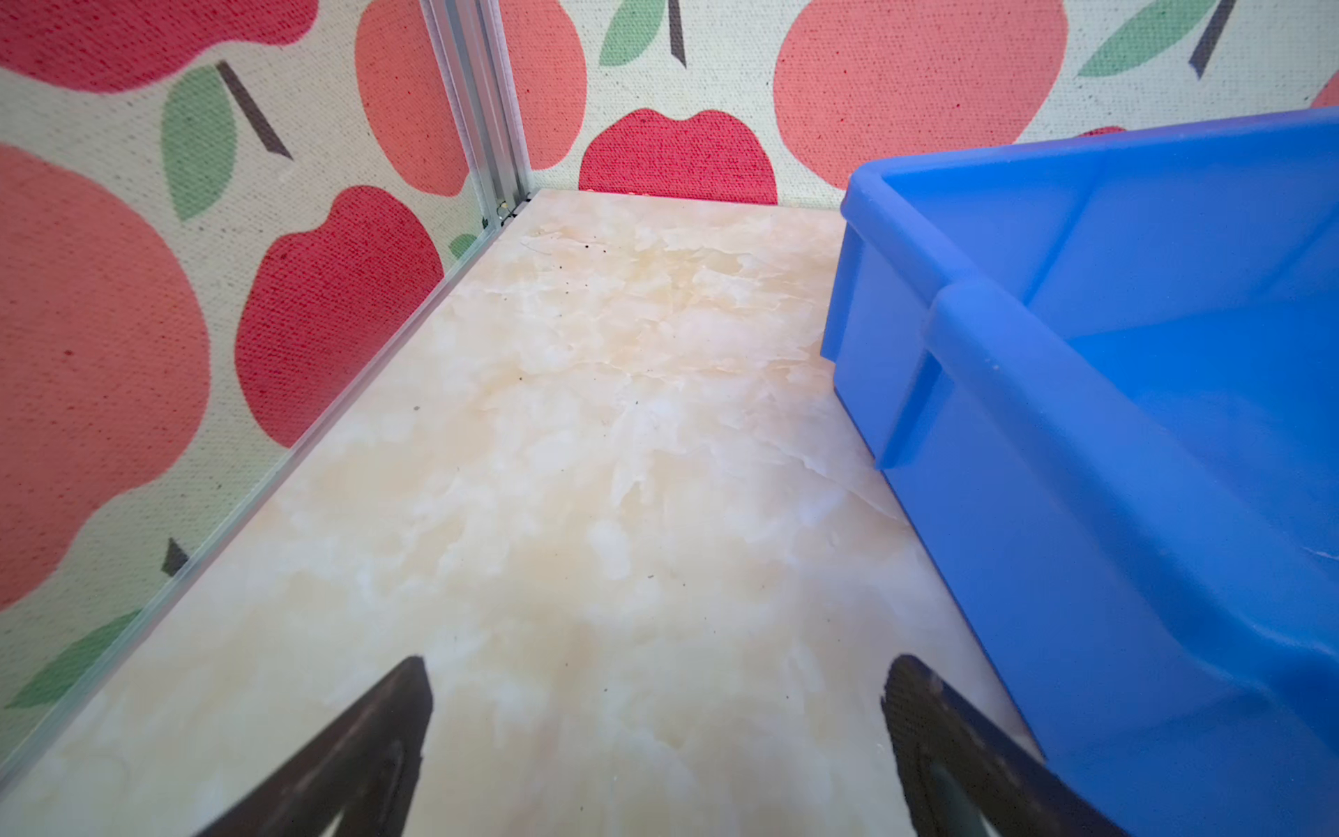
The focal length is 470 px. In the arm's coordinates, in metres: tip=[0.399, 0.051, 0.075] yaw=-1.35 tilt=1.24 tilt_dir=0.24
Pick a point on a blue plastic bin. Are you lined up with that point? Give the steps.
Blue plastic bin: at (1174, 545)
Where the gripper would land if lowered vertically: (668, 754)
Gap right in the picture ≈ 0.087 m
Gap up in the picture ≈ 0.008 m
Picture right, in the arm's axes = (cos(yaw), sin(yaw)) = (cos(-1.35), sin(-1.35)) = (0.219, -0.976)
Picture up, in the arm's axes = (-sin(yaw), cos(yaw)) = (0.976, 0.219)
Move = gap right × picture right + gap up × picture up = 0.087 × (0.219, -0.976) + 0.008 × (0.976, 0.219) = (0.027, -0.083) m
Target = tip + move = (0.399, 0.051) + (0.027, -0.083) = (0.426, -0.032) m
Distance to move = √(0.027² + (-0.083)²) = 0.087 m
Lined up (within 0.02 m)? 0.087 ≥ 0.02, so no
